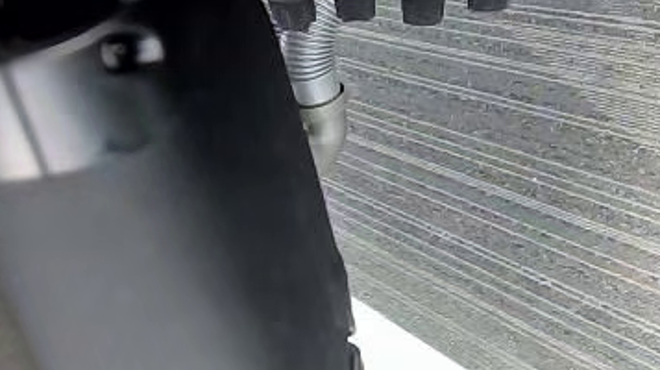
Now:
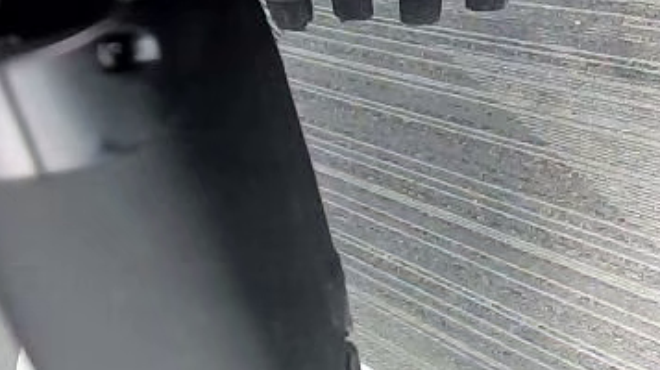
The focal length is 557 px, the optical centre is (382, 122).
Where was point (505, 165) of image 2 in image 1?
[567, 142]
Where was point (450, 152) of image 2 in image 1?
[509, 129]
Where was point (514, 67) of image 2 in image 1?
[578, 41]
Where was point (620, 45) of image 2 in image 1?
out of view
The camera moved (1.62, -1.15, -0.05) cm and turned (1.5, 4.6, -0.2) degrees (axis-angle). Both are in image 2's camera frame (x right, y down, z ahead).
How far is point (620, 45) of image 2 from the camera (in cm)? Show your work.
Match in image 1: out of view, so can't triangulate
Depth by eye ≈ 63.6 cm
